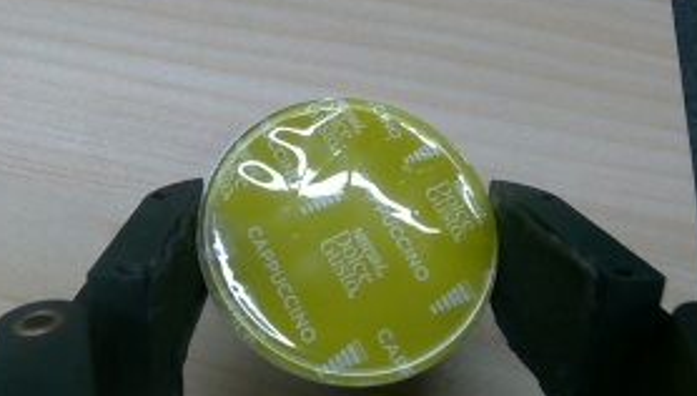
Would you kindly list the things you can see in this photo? I can see a round yellow-green Nescafé Dolce Gusto cappuccino capsule, two black gripper jaws and a pale wood-grain surface.
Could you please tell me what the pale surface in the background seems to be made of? Wood, or a wood-look material.
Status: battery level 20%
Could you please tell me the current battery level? The battery level is 20%.
What distance is there between the yellow-green capsule at (344, 221) and pixel (121, 369)? The estimated distance from pixel (121, 369) to the yellow-green capsule at (344, 221) is 1.4 in.
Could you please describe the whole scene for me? A round, shiny yellow-green capsule printed with "Nescafé Dolce Gusto" and "Cappuccino" sits between two black gripper jaws. Behind it is a pale surface with a wood grain, and bright reflections show on the capsule's lid.
What's the depth of pixel (540, 81) in this frame? The photo places pixel (540, 81) at a depth of 6.3 in.
